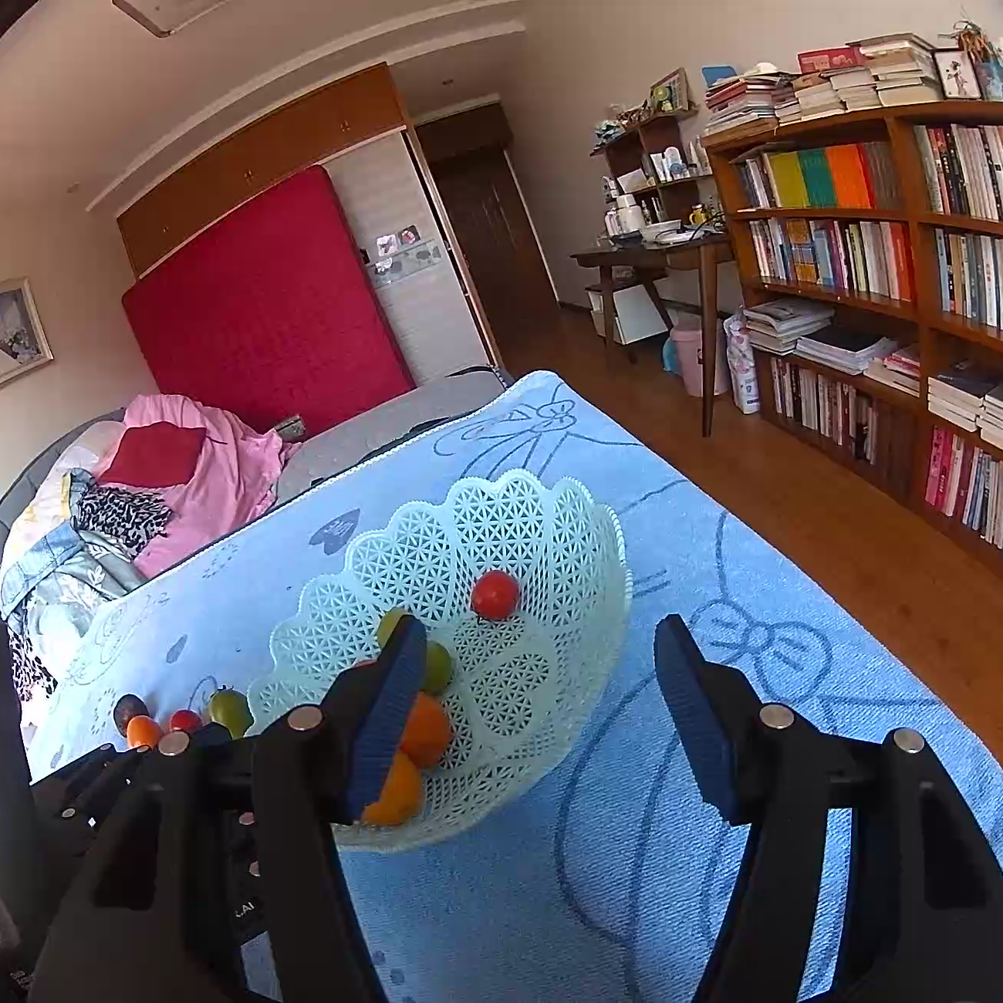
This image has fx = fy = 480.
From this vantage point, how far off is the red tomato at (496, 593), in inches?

roughly 10.1in

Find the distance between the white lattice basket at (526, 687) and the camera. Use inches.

roughly 8.7in

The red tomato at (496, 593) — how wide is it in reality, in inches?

roughly 1.0in

